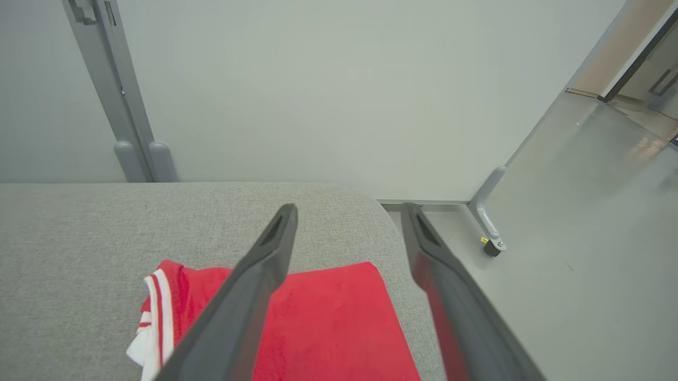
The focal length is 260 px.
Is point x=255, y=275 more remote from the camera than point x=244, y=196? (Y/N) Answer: N
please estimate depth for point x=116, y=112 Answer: 19.4 inches
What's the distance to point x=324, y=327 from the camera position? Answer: 7.6 inches
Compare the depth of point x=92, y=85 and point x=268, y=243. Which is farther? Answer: Point x=92, y=85
